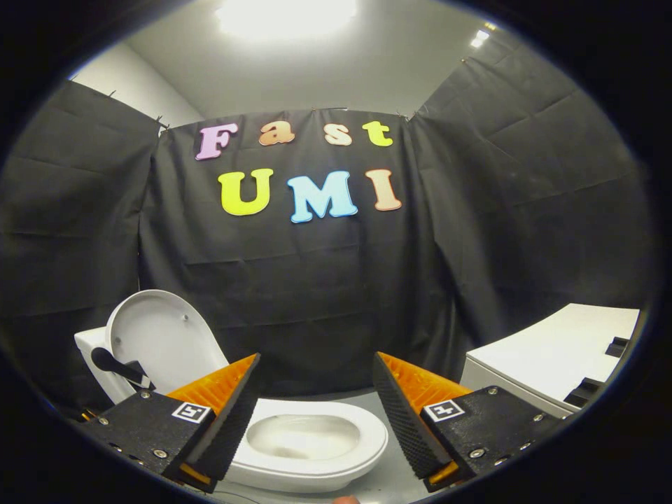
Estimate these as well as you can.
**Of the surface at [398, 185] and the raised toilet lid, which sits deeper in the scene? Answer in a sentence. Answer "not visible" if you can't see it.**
That would be the surface at [398, 185].

